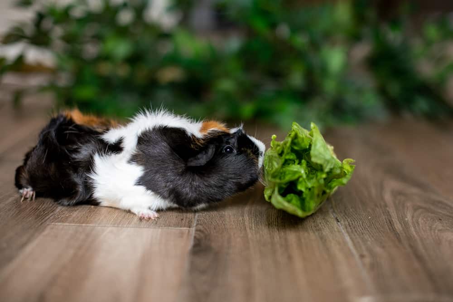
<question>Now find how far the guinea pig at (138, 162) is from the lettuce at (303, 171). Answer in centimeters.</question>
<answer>About 15.4 centimeters.</answer>
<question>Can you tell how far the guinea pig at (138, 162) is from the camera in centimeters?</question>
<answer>Around 59.9 centimeters.</answer>
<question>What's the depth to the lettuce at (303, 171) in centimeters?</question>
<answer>I'd estimate 59.2 centimeters.</answer>
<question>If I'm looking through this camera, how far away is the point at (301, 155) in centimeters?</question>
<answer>The point at (301, 155) sits about 62.2 centimeters away.</answer>
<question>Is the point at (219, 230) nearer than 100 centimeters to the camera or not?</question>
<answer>yes</answer>
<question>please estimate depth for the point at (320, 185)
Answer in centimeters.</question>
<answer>59.3 centimeters, roughly.</answer>
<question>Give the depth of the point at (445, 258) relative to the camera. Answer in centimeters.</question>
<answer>Roughly 54.7 centimeters from the viewpoint.</answer>
